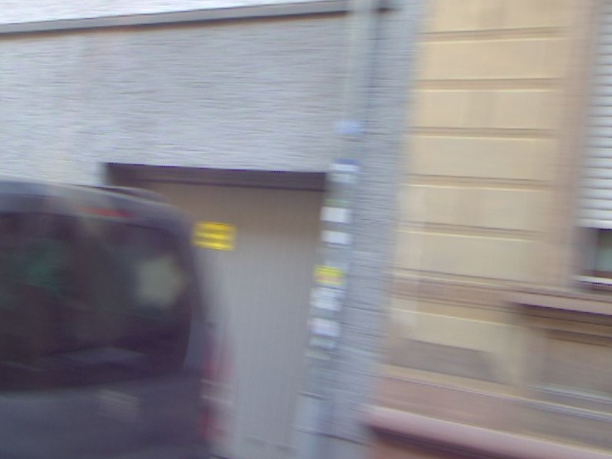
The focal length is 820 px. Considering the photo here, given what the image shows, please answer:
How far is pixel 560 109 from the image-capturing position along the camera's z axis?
199 inches

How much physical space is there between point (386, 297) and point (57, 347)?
3.11m

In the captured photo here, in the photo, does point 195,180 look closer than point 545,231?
No

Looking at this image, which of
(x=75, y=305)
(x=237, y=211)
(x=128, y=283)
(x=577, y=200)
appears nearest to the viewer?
(x=75, y=305)

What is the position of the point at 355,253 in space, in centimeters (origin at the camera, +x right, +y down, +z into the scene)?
(33, 16, 554)

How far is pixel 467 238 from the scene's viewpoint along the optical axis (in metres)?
5.24

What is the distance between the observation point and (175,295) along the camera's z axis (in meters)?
3.16

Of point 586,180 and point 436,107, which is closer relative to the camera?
point 586,180

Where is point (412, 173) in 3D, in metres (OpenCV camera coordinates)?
(0.69, -0.34, 5.45)

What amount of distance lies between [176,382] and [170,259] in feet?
1.59

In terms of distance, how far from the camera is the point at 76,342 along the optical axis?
273cm

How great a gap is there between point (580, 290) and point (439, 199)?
3.29 feet

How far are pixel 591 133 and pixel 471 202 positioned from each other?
31.0 inches

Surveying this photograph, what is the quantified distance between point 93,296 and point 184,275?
0.55 meters

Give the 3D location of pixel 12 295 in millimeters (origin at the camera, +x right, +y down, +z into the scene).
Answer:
(-904, 194, 2468)

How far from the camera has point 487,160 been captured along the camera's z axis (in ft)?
17.1

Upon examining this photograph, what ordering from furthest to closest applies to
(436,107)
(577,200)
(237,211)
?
(237,211), (436,107), (577,200)

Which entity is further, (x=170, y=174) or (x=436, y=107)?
(x=170, y=174)

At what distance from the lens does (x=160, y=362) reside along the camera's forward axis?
10.1 feet

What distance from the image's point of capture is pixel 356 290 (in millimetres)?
5519

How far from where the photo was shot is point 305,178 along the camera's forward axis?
6.11 meters

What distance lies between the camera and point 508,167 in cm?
515

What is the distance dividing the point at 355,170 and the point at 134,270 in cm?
284
